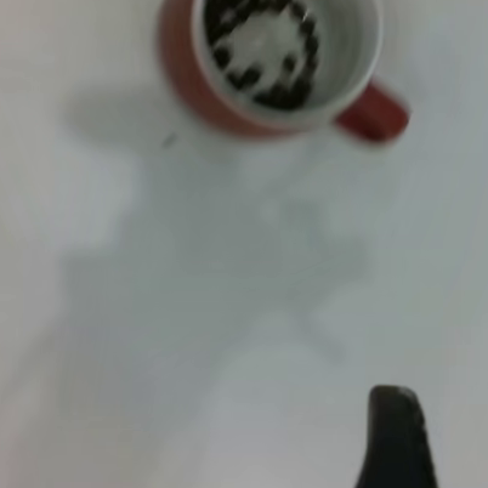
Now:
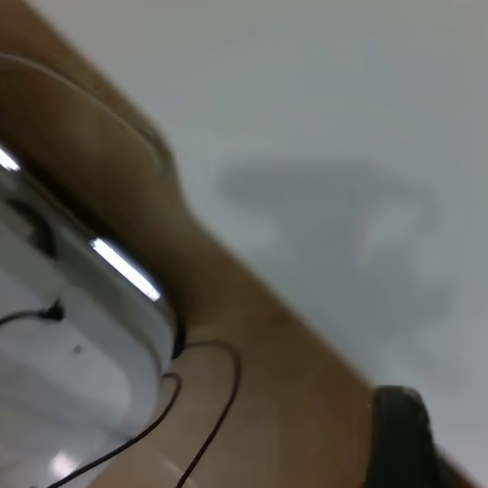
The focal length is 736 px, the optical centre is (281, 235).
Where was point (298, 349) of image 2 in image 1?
out of view
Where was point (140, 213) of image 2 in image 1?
out of view
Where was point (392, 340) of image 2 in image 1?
out of view
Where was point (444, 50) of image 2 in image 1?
[190, 459]
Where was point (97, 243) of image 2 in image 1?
out of view
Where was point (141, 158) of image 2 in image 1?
out of view
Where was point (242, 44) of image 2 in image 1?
out of view
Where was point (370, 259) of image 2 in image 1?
out of view
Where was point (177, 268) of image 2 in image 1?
out of view
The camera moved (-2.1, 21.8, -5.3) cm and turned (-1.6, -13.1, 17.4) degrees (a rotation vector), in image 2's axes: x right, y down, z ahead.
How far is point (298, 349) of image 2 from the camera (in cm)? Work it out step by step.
Match in image 1: out of view, so can't triangulate
Estimated depth ~ 47.0 cm
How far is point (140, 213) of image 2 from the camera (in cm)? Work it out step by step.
Match in image 1: out of view, so can't triangulate
Estimated depth ~ 45.3 cm
